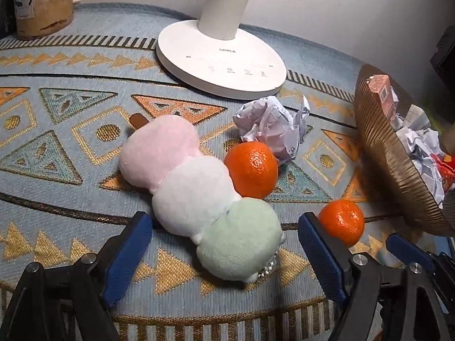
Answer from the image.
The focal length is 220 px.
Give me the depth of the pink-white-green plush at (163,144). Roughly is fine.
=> 12 centimeters.
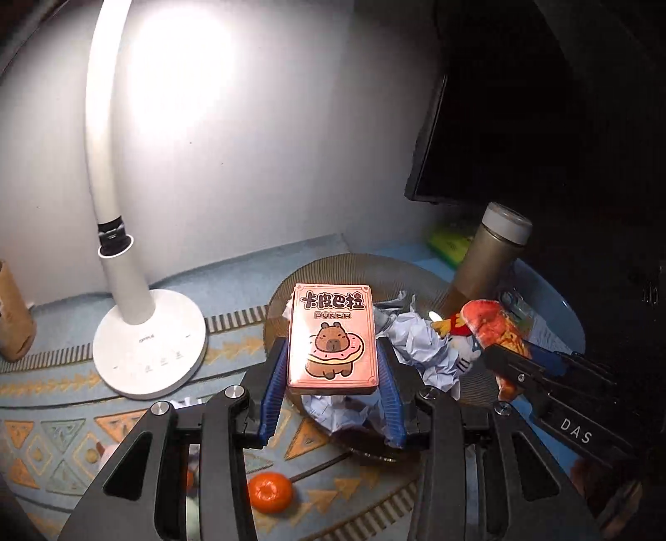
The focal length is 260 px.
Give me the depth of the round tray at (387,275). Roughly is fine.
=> 35 centimeters.
